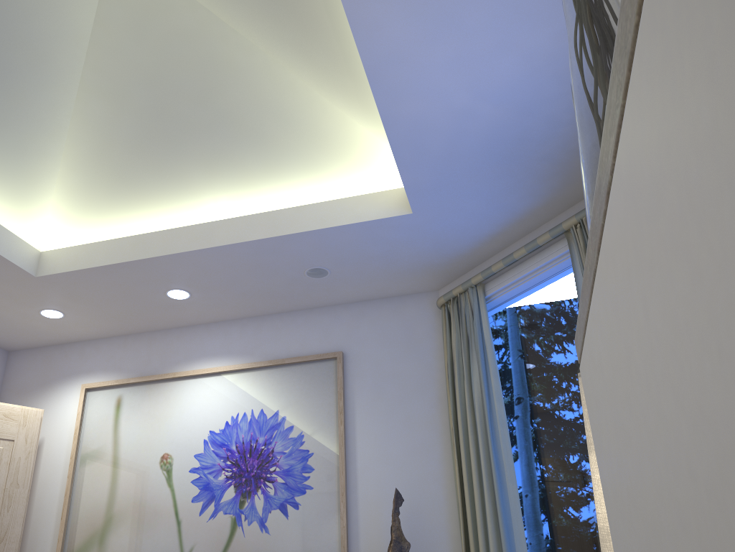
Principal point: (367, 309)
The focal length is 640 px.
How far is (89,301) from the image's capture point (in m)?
3.59

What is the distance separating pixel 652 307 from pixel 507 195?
2.61 m

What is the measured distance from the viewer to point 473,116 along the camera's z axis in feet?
7.63

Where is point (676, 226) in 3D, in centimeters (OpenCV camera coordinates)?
(11, -3, 23)

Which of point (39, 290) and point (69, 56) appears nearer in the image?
point (69, 56)

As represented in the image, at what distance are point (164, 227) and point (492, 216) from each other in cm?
170

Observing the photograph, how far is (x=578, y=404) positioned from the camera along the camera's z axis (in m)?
2.75

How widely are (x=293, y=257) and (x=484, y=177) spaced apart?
3.51ft

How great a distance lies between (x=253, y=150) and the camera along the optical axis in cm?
306

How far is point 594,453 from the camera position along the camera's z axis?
90 cm

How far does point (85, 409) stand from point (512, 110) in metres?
3.06

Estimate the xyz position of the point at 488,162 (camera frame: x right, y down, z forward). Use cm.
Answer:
(49, -60, 258)

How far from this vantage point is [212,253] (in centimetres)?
315

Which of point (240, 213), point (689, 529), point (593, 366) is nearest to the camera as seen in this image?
point (689, 529)

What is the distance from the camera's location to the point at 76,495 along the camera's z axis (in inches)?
145

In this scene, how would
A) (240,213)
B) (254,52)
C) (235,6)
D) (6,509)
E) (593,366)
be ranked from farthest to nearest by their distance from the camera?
(6,509), (240,213), (254,52), (235,6), (593,366)

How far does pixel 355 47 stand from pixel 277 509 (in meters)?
2.29

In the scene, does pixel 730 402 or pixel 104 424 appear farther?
pixel 104 424

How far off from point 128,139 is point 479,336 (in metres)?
1.97

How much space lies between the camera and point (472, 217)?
9.67ft

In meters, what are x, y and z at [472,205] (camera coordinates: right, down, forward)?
(0.47, -0.47, 2.86)

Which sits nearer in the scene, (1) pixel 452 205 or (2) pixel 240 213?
(1) pixel 452 205

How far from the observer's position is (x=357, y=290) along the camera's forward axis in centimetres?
359
